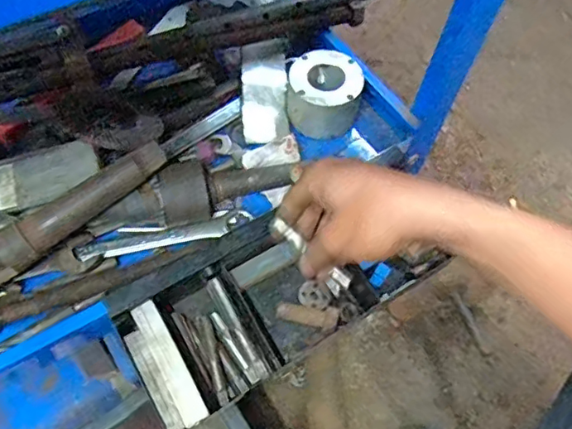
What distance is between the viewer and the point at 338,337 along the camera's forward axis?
828 mm

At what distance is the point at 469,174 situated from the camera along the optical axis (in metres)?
1.037

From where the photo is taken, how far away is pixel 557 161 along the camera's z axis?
3.458ft

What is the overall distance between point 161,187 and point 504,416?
0.617 m

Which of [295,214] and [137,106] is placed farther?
[137,106]

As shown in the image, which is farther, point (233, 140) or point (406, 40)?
point (406, 40)

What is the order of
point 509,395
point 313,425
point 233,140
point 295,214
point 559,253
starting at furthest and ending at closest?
point 509,395, point 313,425, point 233,140, point 295,214, point 559,253

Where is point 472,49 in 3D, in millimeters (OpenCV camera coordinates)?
(149, -132, 448)

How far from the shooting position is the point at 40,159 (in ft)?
1.544

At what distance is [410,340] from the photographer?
84.8 centimetres

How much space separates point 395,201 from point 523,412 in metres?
0.600

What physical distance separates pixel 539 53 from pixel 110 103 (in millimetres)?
994

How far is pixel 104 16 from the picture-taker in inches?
23.98

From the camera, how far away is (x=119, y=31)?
2.036 ft

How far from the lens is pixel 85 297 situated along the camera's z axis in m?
0.458

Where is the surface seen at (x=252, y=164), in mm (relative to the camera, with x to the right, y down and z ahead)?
(-33, -49, 540)

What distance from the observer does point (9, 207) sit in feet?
1.545

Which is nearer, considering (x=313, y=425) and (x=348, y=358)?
(x=313, y=425)

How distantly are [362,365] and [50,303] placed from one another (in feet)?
1.641

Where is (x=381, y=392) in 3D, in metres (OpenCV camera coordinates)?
(0.137, 0.258, 0.805)

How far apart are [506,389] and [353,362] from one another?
0.742 feet

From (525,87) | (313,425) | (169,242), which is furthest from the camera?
(525,87)

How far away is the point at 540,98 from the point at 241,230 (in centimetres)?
89.5
